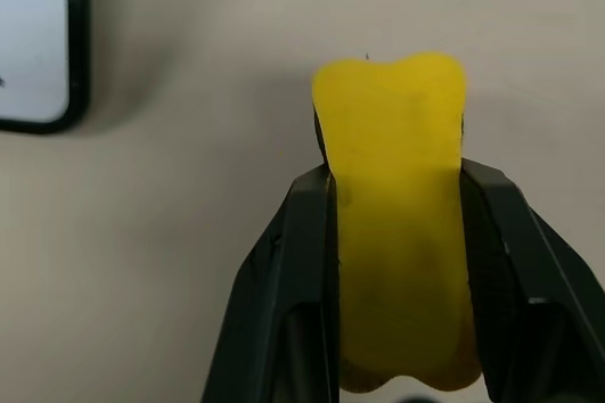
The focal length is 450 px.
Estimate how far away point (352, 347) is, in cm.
8.3
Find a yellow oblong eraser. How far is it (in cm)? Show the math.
Position in the image: (391, 206)
Edge pixels: (387, 63), (402, 375)
Span in pixels = sqrt((402 - 387)^2 + (375 - 63)^2) = 312 px
Actual span: about 6.4 cm
Distance from the camera = focal length * actual span / span in pixels = 450 * 6.4 / 312 = 9.2 cm
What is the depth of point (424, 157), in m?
0.09
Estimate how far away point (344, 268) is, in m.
0.09
